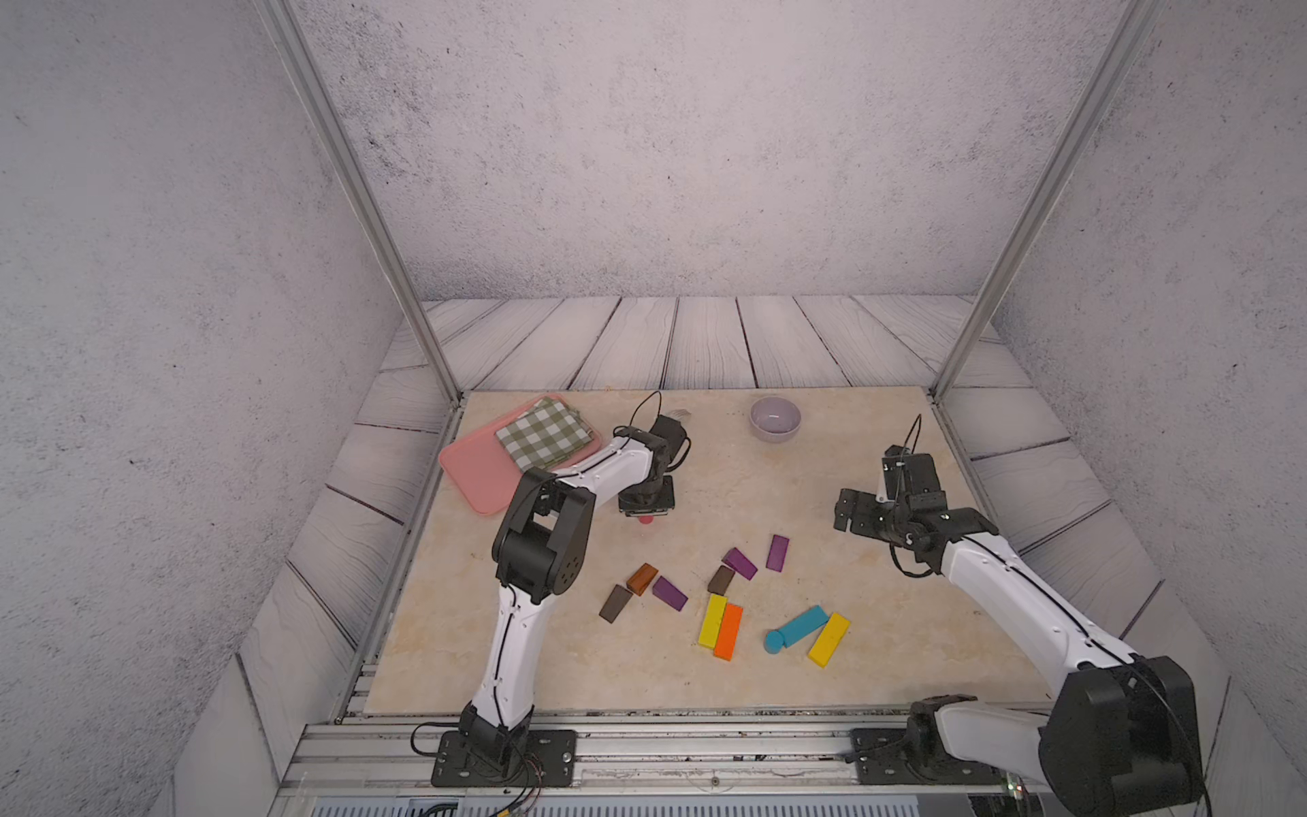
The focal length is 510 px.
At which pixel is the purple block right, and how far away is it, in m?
(776, 559), 0.949 m
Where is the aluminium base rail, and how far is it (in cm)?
(670, 764), 75.3 cm
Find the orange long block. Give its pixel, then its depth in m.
(732, 616), 0.885 m
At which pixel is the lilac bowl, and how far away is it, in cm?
(775, 420), 113.9 cm
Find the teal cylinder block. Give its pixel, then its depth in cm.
(809, 622), 87.8 cm
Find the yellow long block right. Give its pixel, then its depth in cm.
(828, 640), 85.1 cm
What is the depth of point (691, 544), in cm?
97.6
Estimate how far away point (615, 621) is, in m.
0.886
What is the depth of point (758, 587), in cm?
92.3
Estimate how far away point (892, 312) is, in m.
1.116
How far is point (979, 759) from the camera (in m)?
0.579
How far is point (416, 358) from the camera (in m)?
1.122
